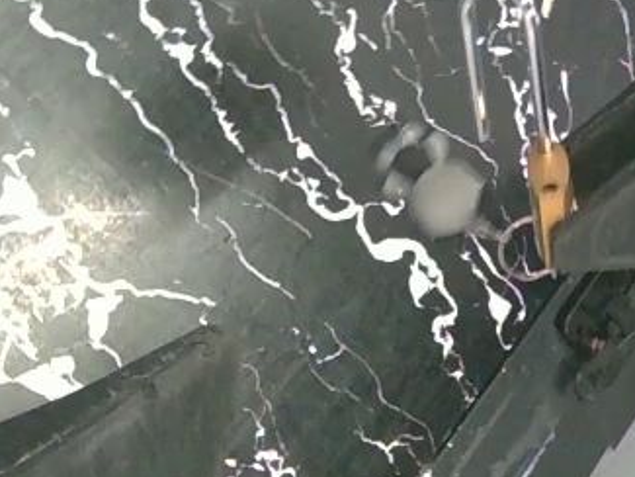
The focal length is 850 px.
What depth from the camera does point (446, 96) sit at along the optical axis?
440mm

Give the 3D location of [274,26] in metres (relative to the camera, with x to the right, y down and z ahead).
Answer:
(-0.017, -0.093, 0.384)

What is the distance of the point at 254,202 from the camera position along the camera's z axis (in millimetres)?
387

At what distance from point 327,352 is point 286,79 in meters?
0.13

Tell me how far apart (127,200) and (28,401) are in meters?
0.08

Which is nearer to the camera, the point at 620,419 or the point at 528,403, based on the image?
the point at 528,403

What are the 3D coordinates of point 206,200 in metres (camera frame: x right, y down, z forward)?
(-0.045, -0.016, 0.375)

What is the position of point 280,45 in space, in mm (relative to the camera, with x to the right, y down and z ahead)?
(-15, -85, 385)

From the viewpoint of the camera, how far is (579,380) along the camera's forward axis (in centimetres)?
51.1

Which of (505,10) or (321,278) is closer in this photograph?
(321,278)

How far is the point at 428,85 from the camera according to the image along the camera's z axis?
432 millimetres

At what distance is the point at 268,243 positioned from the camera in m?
0.39

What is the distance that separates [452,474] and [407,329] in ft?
0.31

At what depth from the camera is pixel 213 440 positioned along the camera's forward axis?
143 mm

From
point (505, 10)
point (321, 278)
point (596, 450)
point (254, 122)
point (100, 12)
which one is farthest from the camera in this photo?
point (596, 450)

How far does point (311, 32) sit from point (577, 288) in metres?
0.23

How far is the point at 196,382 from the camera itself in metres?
0.13

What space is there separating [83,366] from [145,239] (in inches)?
2.16

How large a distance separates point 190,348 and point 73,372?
0.23m

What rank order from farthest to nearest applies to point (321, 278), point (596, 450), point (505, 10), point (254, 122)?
point (596, 450) → point (505, 10) → point (321, 278) → point (254, 122)

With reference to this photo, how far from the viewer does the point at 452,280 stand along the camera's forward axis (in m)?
0.45

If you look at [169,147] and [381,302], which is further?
[381,302]

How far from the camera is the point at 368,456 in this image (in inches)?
17.07
